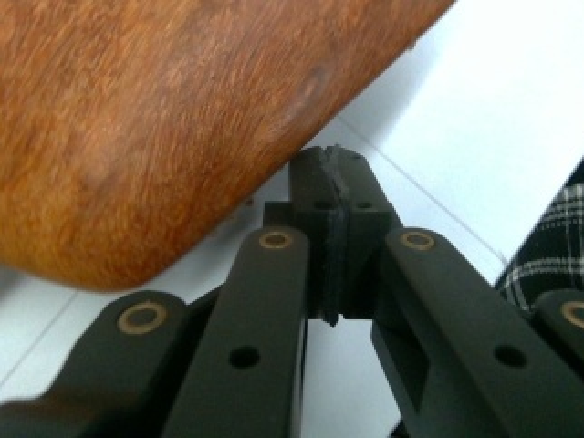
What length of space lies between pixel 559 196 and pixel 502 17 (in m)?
0.082

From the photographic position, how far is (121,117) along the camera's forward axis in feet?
0.253

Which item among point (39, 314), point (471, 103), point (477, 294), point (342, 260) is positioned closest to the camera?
point (477, 294)

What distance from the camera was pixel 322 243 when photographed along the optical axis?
86mm

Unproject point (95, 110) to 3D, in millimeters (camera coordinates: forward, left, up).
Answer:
(77, 38, 21)

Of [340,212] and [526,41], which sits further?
[526,41]

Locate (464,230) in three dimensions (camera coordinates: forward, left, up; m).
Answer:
(0.136, -0.060, -0.004)

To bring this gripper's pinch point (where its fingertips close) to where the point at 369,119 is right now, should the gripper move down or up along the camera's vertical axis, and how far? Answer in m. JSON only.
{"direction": "up", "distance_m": 0.028}

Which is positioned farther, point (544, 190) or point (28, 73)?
point (544, 190)

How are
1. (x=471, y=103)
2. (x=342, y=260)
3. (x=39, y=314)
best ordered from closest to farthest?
1. (x=342, y=260)
2. (x=39, y=314)
3. (x=471, y=103)

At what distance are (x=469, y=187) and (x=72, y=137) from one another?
0.394 feet

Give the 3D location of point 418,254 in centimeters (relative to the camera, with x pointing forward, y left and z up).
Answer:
(7.6, -2.4, -0.7)

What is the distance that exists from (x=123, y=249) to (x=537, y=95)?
14.5 cm

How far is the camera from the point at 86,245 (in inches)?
3.20

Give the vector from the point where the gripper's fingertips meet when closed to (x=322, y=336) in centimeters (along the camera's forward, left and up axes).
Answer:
(2.0, -0.3, -4.3)

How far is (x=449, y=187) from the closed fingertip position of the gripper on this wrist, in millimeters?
56

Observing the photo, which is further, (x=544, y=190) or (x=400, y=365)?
(x=544, y=190)

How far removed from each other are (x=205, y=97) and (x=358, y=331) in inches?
3.49

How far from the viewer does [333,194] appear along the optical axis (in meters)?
0.090

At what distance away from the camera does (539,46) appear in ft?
0.461

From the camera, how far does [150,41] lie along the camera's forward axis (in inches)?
2.95

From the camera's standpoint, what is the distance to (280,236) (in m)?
0.083

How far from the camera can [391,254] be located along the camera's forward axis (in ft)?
0.254

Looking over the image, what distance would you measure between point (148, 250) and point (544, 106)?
143mm

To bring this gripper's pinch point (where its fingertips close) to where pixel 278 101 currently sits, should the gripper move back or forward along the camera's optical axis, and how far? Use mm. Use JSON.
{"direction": "back", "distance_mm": 26}

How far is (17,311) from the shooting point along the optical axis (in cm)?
11.5

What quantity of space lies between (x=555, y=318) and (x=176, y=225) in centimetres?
7.1
